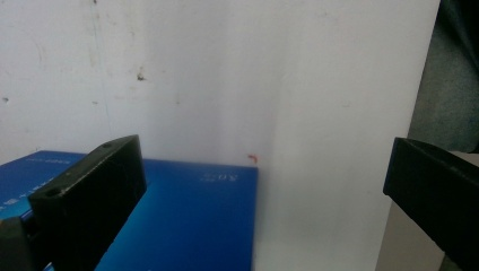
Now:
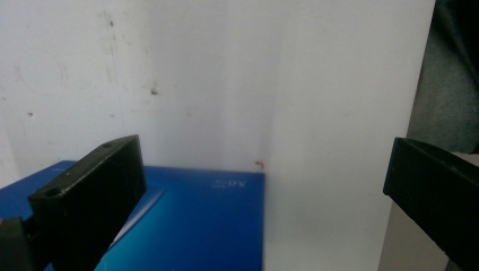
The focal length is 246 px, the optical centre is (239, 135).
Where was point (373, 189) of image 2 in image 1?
[372, 187]
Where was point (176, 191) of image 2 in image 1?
[162, 184]
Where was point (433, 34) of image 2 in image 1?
[436, 27]
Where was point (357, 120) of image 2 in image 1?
[357, 112]
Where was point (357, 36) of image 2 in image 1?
[360, 21]
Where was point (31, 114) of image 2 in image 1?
[6, 99]
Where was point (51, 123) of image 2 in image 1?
[28, 110]
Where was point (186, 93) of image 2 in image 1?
[176, 79]
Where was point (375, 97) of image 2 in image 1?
[377, 88]
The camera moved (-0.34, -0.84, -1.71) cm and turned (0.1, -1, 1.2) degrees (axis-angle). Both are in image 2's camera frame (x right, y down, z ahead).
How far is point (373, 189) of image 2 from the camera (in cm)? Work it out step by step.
In image 1: (372, 187)
Lens distortion: small
Corrected for the turn = (372, 187) rotated by (-0.1, 1, -1.2) degrees = (379, 185)
Parallax in x = 379 - 373 = 6 px, too small to triangulate
Estimated depth: about 26.6 cm
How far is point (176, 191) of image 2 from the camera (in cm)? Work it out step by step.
In image 1: (162, 184)
Lens distortion: small
Corrected for the turn = (162, 184) rotated by (-0.1, 1, -1.2) degrees = (168, 186)
Parallax in x = 168 - 176 = -8 px, too small to triangulate
Estimated depth: about 23.4 cm
